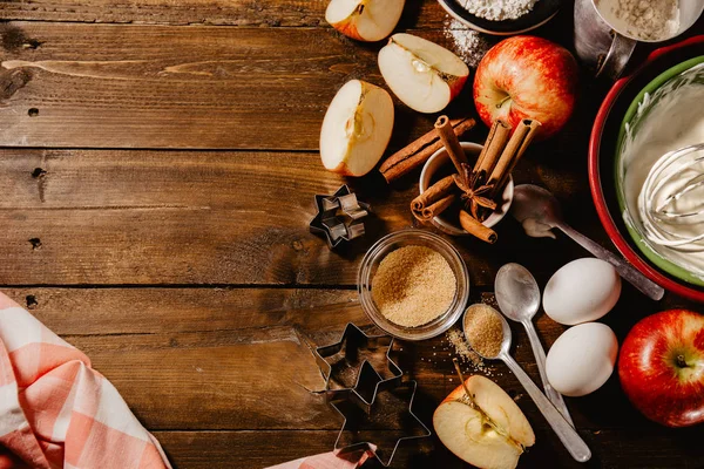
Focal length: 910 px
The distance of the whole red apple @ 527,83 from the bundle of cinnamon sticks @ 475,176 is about 0.07 m.
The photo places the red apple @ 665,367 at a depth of 0.63 m.
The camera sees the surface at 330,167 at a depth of 0.68 m.
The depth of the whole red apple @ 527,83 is 0.64 m.
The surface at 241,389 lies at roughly 0.68 m from the camera.
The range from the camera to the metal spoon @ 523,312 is 0.68 m.
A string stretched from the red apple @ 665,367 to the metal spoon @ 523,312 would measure 0.11 m.
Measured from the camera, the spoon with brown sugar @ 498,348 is 0.67 m away.
